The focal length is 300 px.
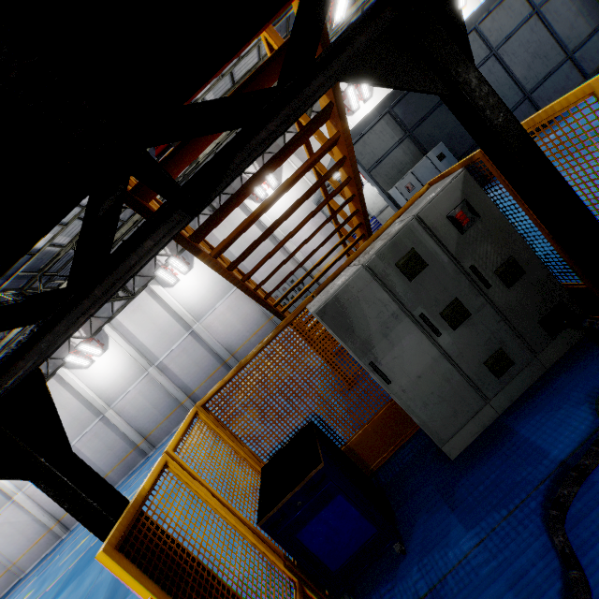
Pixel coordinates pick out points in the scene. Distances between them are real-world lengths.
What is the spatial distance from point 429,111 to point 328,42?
961cm

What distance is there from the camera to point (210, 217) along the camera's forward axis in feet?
9.93

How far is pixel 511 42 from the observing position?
10211 mm

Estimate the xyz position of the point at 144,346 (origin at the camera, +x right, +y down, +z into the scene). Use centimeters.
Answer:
(-1006, 307, 1945)

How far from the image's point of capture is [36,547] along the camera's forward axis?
19906mm

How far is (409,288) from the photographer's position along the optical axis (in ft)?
9.80

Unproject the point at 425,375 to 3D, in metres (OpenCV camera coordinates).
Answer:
(1.29, 0.78, 3.07)

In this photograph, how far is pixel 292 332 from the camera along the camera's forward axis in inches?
146

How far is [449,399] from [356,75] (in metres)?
3.01

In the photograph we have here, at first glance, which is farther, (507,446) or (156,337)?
(156,337)

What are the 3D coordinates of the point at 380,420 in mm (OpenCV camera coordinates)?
(1049, 1571, 3881)

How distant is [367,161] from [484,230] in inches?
323

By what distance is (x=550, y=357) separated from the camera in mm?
3182

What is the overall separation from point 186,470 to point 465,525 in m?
2.52

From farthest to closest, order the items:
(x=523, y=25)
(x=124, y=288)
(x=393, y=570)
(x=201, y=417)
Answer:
(x=124, y=288)
(x=523, y=25)
(x=201, y=417)
(x=393, y=570)

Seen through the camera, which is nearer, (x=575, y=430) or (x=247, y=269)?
(x=575, y=430)

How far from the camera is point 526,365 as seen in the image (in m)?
3.14

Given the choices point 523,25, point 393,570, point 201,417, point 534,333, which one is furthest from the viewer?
point 523,25

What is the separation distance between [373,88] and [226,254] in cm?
1433

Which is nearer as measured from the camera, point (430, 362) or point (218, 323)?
point (430, 362)

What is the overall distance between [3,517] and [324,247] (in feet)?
90.1

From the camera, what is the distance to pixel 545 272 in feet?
10.1

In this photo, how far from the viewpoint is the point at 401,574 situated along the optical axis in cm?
269
